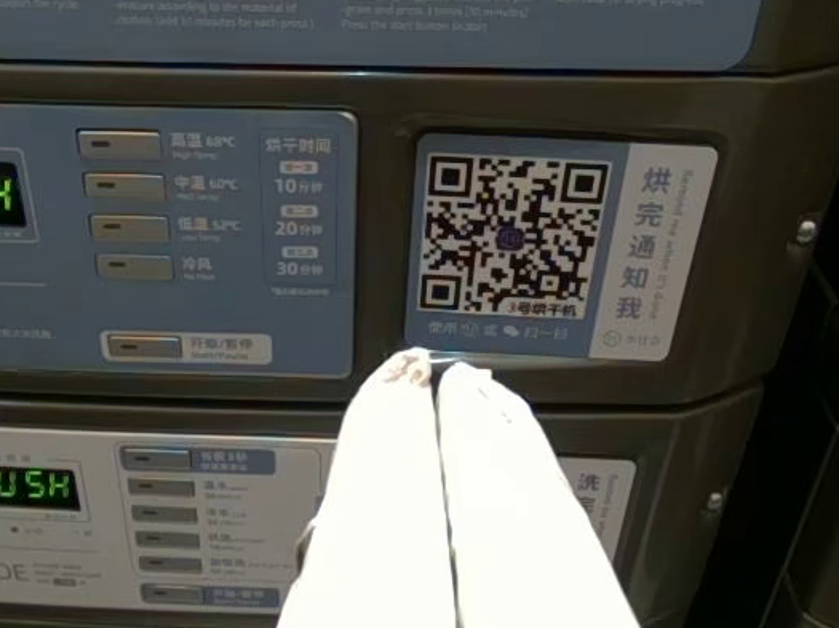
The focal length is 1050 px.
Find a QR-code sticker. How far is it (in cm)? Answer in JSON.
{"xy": [510, 203], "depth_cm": 35.9}
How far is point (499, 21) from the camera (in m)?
0.319
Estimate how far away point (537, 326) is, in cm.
39.1
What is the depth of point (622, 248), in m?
0.370
